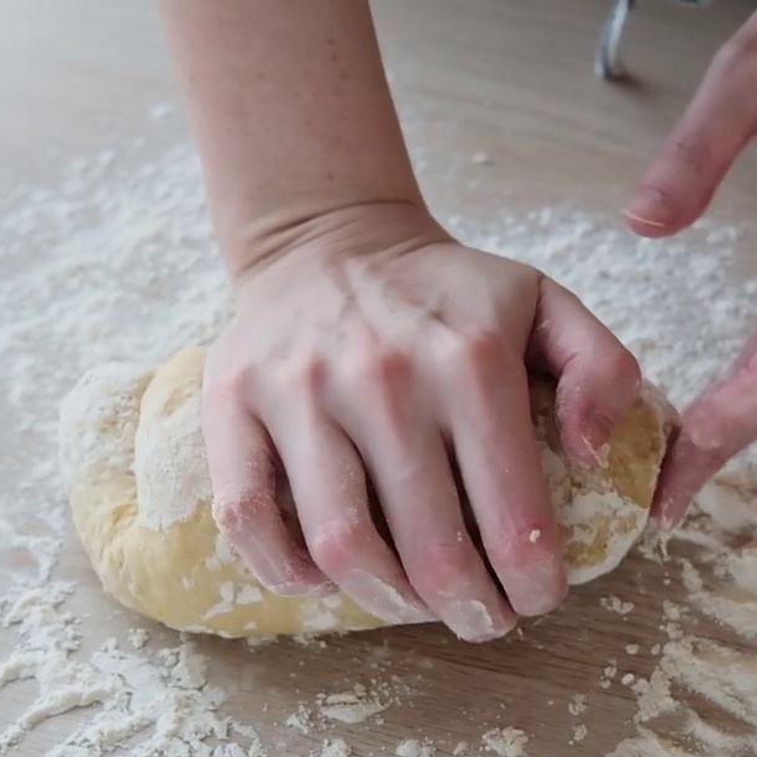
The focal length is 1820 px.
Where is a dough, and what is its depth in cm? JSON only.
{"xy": [192, 552], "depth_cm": 49.5}
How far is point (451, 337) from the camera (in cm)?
47.9
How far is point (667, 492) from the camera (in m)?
0.506
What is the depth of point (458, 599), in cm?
47.4
